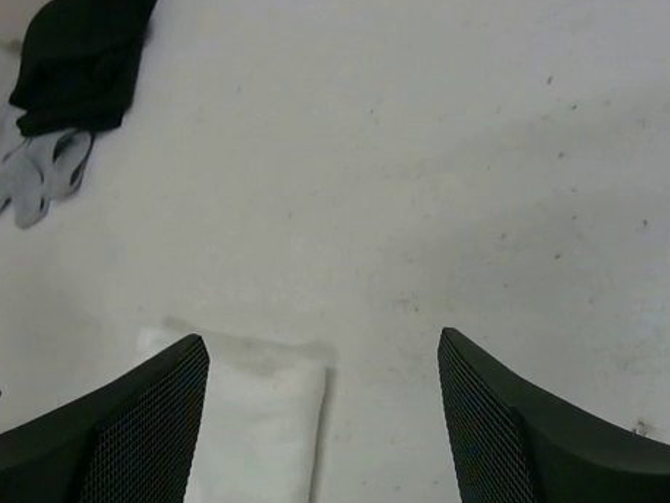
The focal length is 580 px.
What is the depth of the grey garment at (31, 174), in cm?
59.2
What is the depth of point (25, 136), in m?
0.58
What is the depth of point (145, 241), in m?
0.44
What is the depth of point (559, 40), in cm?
27.0
